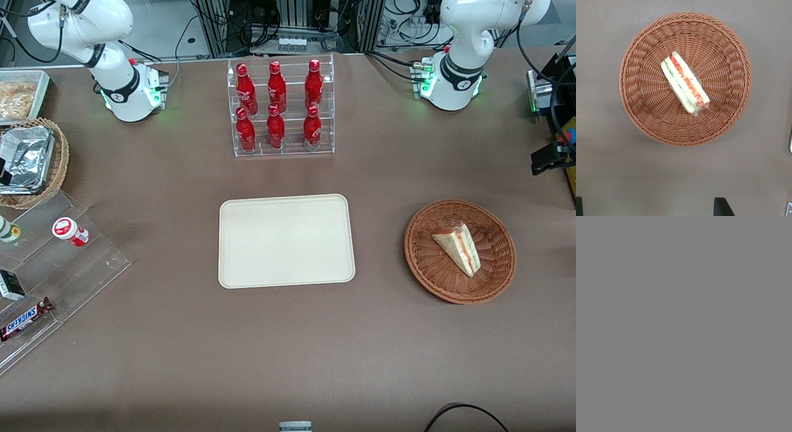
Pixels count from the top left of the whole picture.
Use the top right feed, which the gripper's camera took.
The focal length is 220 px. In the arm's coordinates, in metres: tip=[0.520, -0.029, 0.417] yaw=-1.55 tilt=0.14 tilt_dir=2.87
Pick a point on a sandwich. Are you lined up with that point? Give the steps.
Sandwich: at (685, 82)
Going straight down, the gripper lands at: (666, 102)
Error right in the picture ≈ 0.041 m
Error up in the picture ≈ 0.055 m
Picture right, in the arm's axes = (cos(yaw), sin(yaw)) = (cos(-1.55), sin(-1.55)) = (0.021, -1.000)
Picture up, in the arm's axes = (-sin(yaw), cos(yaw)) = (1.000, 0.021)
Move = error right × picture right + error up × picture up = 0.041 × (0.021, -1.000) + 0.055 × (1.000, 0.021) = (0.056, -0.040) m
New position = tip + move = (0.520, -0.029) + (0.056, -0.040) = (0.576, -0.069) m
Distance to move = √(0.056² + (-0.040)²) = 0.069 m
Lined up (within 0.02 m)? 0.069 ≥ 0.02, so no
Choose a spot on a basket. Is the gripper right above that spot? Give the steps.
Basket: at (648, 112)
Going straight down, the gripper lands at: (666, 102)
Error right in the picture ≈ -0.048 m
Error up in the picture ≈ -0.024 m
Picture right, in the arm's axes = (cos(yaw), sin(yaw)) = (cos(-1.55), sin(-1.55)) = (0.021, -1.000)
Picture up, in the arm's axes = (-sin(yaw), cos(yaw)) = (1.000, 0.021)
Move = error right × picture right + error up × picture up = -0.048 × (0.021, -1.000) + (-0.024) × (1.000, 0.021) = (-0.025, 0.047) m
New position = tip + move = (0.520, -0.029) + (-0.025, 0.047) = (0.495, 0.018) m
Distance to move = √((-0.025)² + 0.047²) = 0.053 m
Lined up (within 0.02 m)? 0.053 ≥ 0.02, so no
